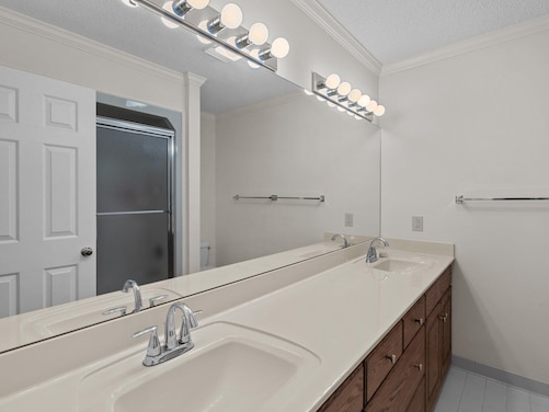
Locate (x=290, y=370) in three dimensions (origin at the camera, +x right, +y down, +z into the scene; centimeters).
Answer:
(4, 46, 87)

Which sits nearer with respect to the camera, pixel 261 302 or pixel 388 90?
pixel 261 302

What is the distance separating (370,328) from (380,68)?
2.22m

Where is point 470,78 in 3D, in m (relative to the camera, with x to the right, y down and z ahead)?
(1.35, -0.88, 2.20)

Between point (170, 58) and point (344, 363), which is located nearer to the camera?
point (344, 363)

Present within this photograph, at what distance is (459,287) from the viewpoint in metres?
2.27

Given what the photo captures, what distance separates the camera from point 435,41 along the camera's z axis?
2201 millimetres

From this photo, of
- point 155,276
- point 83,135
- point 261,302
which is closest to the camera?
point 83,135

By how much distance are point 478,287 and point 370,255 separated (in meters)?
0.78

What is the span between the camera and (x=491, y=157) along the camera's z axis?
2.11 metres

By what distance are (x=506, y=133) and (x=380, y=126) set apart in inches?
32.9

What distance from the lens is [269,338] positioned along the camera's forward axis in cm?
100

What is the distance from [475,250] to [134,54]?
235cm

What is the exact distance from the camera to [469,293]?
7.33 feet

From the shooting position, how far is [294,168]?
171cm

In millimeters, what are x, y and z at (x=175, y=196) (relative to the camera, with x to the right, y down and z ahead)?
(-347, -32, 1063)

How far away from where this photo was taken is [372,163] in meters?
2.46

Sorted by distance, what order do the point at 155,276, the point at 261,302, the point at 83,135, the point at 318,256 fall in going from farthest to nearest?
the point at 318,256, the point at 261,302, the point at 155,276, the point at 83,135

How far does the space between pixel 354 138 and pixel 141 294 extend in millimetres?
1816

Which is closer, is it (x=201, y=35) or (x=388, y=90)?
(x=201, y=35)

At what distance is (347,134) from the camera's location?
7.25 feet

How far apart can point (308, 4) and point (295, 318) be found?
1.70 m

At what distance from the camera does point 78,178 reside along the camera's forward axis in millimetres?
812
